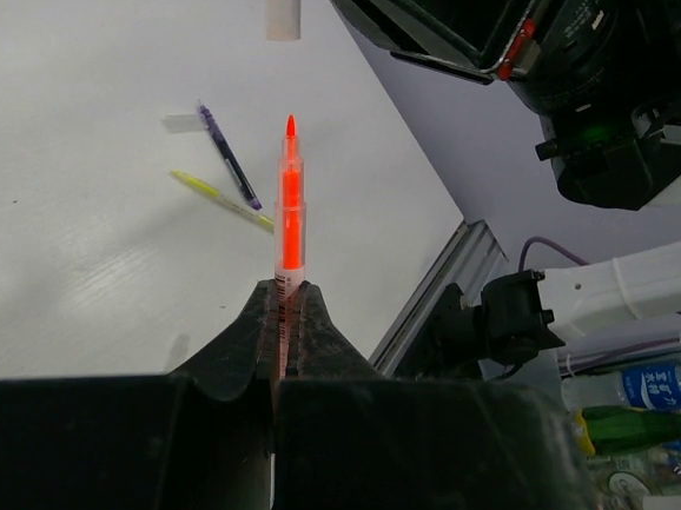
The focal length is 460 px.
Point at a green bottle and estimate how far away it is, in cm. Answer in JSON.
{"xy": [608, 431], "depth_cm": 65.8}
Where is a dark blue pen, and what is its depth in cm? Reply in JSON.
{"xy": [205, 116], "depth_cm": 44.7}
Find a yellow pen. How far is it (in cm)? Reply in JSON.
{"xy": [203, 187], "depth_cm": 41.4}
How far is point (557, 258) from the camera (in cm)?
75.8
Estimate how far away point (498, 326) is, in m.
0.485
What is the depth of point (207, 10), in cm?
51.0
